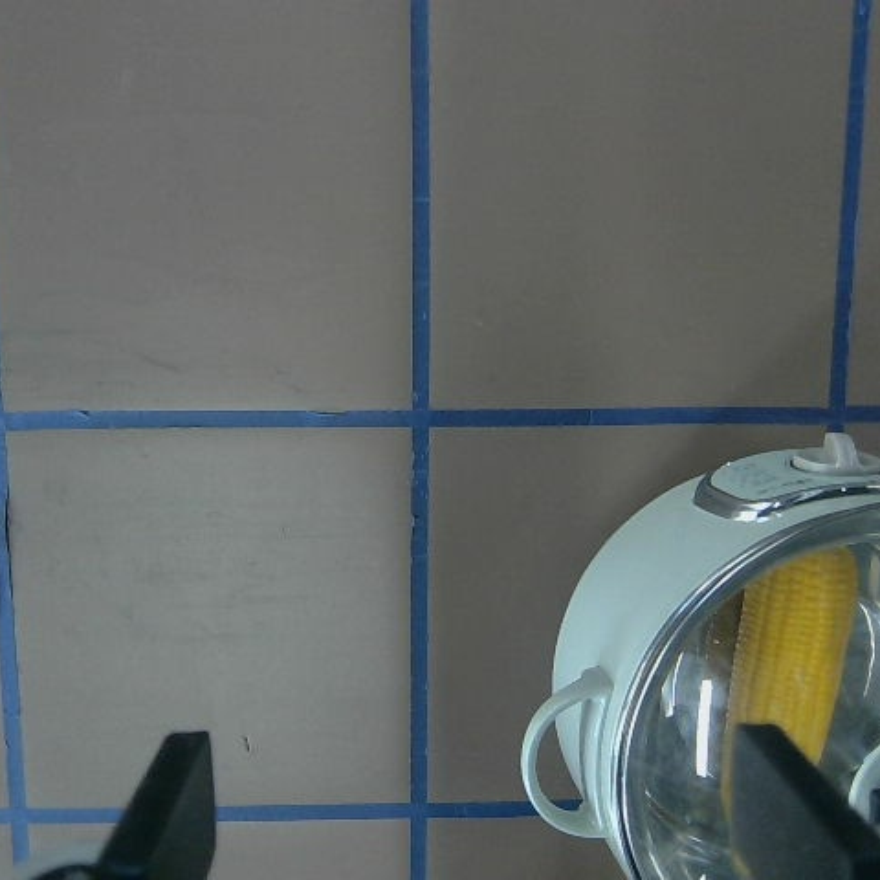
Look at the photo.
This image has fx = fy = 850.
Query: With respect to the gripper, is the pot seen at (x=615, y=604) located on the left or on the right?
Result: right
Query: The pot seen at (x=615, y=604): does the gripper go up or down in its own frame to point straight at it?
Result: down
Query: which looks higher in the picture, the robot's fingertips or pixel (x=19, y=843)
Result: the robot's fingertips
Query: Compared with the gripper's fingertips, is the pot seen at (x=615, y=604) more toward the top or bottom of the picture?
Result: top
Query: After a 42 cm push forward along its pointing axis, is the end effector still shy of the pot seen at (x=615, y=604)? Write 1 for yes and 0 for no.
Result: 0
